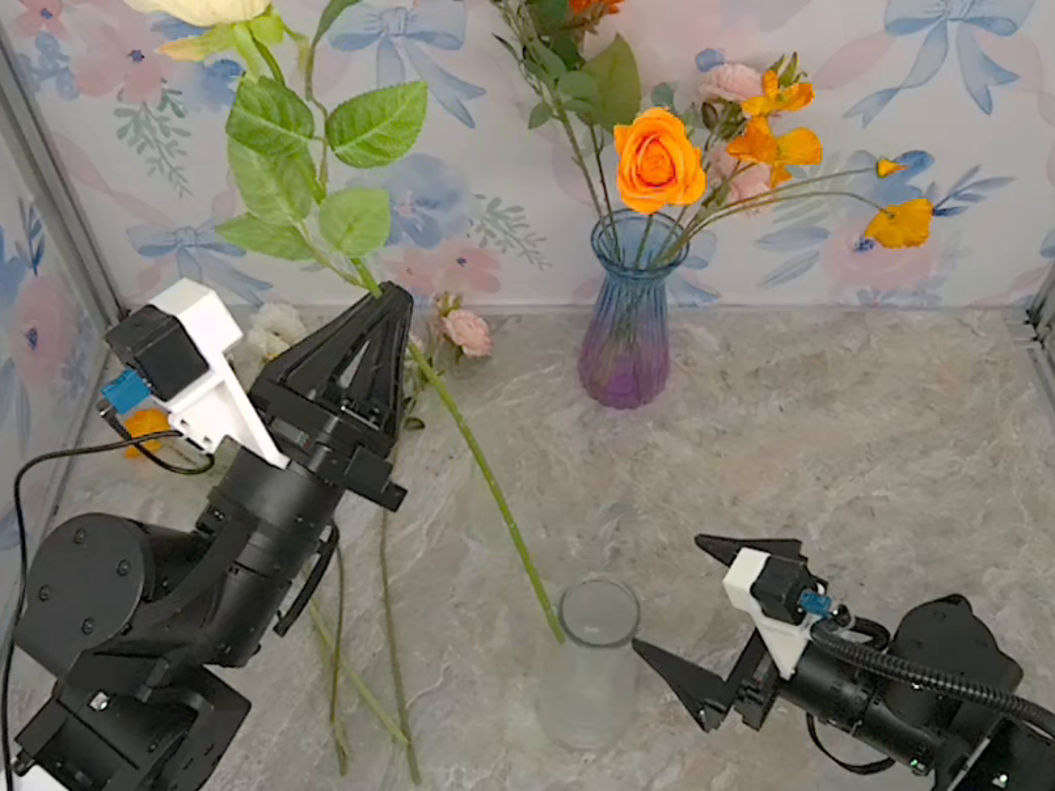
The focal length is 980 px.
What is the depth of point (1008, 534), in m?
1.039
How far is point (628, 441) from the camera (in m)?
1.125
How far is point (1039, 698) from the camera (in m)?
0.936
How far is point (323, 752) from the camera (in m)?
0.887
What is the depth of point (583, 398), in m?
1.140
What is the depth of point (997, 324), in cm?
123.7
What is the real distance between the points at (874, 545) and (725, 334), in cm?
32.6
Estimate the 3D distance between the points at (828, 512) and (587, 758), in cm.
38.0
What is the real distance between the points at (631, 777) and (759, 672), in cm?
28.6
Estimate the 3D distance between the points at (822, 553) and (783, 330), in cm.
32.1
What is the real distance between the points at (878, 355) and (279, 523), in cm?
91.8
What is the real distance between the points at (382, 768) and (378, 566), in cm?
20.5
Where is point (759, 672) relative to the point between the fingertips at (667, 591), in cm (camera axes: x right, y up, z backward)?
4.9, -4.0, 7.7
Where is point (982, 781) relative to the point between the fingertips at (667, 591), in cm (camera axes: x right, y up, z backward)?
17.3, -9.3, 12.4
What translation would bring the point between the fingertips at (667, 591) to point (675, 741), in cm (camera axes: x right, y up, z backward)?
3.3, -16.9, -17.5
